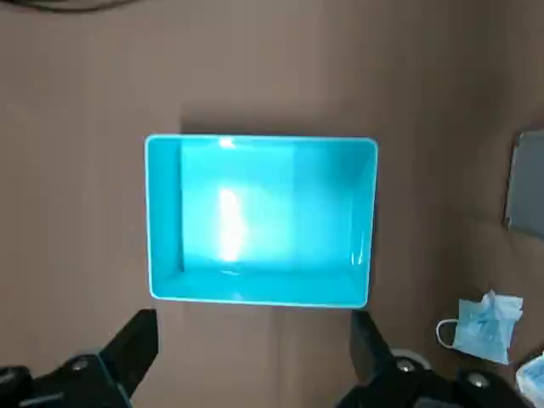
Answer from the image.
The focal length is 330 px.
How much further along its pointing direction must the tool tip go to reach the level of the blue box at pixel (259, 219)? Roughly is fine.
~16 in.
